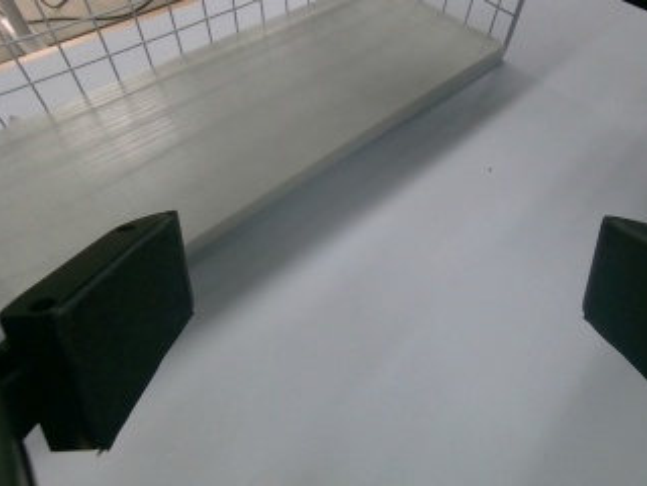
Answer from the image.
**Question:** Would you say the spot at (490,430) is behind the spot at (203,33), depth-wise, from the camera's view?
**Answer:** Nope

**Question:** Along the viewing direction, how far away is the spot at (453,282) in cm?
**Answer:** 24.0 centimetres

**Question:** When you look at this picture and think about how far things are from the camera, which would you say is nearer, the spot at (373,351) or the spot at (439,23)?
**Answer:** The spot at (373,351)

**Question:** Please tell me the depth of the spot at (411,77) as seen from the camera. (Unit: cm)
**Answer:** 32.4 centimetres

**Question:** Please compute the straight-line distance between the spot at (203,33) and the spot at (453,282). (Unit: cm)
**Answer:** 28.8 centimetres

